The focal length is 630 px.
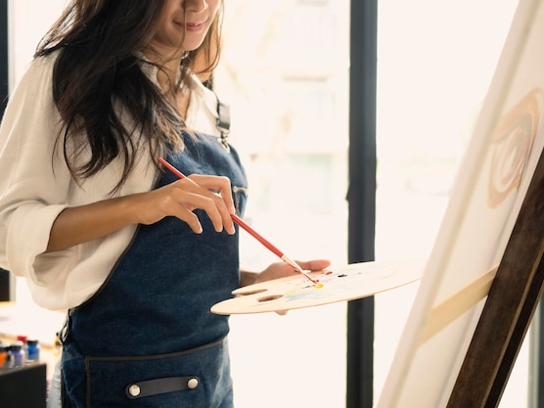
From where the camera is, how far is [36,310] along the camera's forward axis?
7.57ft

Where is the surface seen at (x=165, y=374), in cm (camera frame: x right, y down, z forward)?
(-18, 28, 104)

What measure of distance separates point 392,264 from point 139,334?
43cm

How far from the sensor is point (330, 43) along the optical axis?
273cm

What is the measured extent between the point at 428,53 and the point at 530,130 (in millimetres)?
1534

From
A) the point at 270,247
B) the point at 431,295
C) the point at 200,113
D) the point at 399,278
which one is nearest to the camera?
the point at 431,295

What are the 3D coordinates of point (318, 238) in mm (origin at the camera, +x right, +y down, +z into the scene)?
(206, 152, 2794)

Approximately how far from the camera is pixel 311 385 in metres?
2.68

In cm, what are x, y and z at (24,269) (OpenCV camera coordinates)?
(-38, 10, 97)

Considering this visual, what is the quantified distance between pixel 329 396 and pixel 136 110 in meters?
1.94

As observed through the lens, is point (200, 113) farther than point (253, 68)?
No

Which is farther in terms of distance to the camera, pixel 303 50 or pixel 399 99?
pixel 303 50

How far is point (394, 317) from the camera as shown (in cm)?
215

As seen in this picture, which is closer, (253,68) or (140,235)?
(140,235)

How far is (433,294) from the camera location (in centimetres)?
44

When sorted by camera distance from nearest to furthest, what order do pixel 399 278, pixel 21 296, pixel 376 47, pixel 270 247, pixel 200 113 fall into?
pixel 399 278, pixel 270 247, pixel 200 113, pixel 376 47, pixel 21 296

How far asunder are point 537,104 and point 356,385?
5.16 ft

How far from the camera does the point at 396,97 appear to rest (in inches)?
77.8

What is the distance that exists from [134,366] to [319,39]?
6.63 feet

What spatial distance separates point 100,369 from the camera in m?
1.02

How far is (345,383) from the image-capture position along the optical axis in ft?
6.53

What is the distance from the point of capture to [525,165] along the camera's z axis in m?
0.56

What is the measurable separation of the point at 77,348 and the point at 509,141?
822mm
